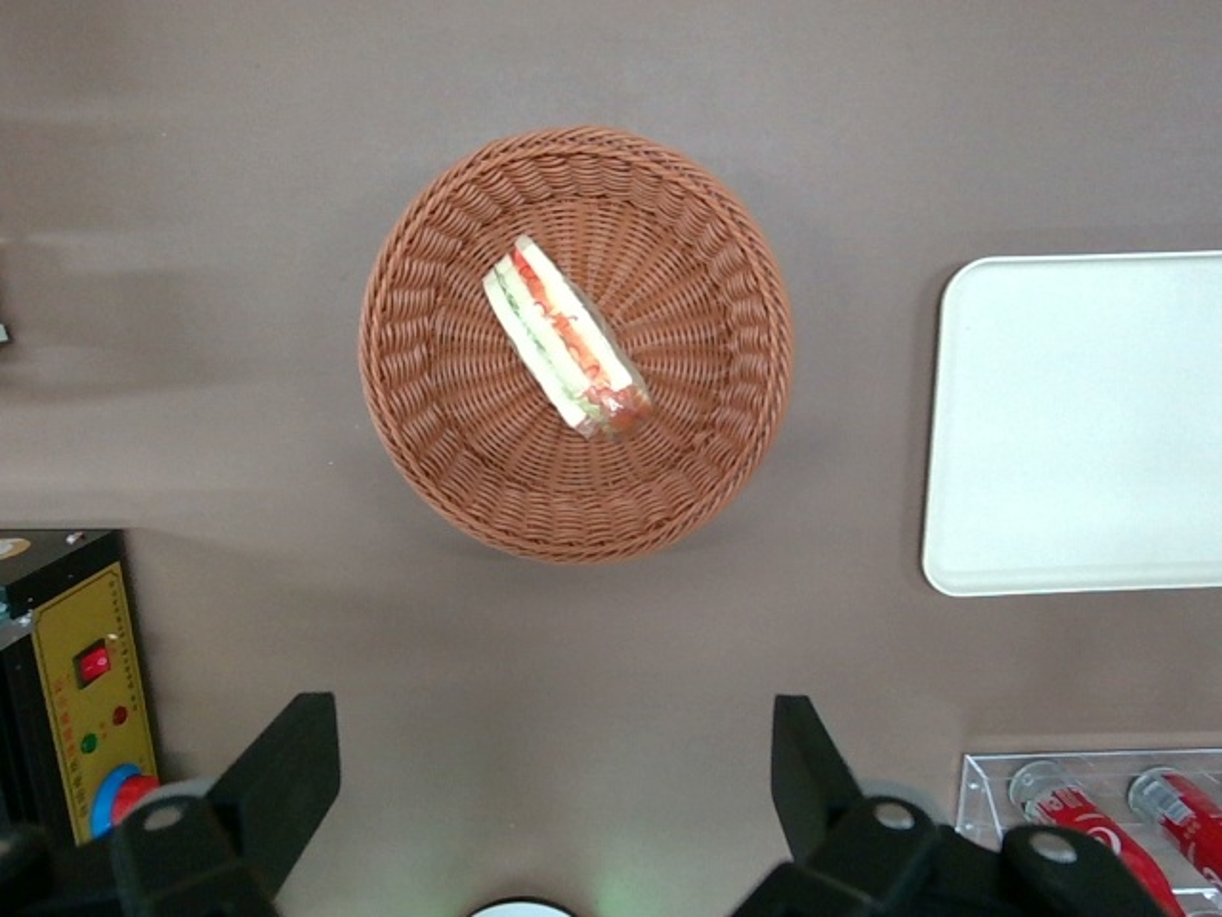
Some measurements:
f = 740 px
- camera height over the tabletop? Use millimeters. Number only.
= 559
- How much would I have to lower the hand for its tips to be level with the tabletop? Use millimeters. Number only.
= 412
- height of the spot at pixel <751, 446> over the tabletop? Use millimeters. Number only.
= 57
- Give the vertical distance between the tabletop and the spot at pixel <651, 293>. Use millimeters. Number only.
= 16
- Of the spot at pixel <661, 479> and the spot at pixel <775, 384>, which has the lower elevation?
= spot at pixel <661, 479>
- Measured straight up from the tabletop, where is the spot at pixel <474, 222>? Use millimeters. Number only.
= 19
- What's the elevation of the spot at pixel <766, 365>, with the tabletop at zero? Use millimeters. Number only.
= 50
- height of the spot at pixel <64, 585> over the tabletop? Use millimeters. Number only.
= 76
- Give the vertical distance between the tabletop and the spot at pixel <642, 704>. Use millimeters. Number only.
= 0
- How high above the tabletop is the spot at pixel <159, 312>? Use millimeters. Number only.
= 0
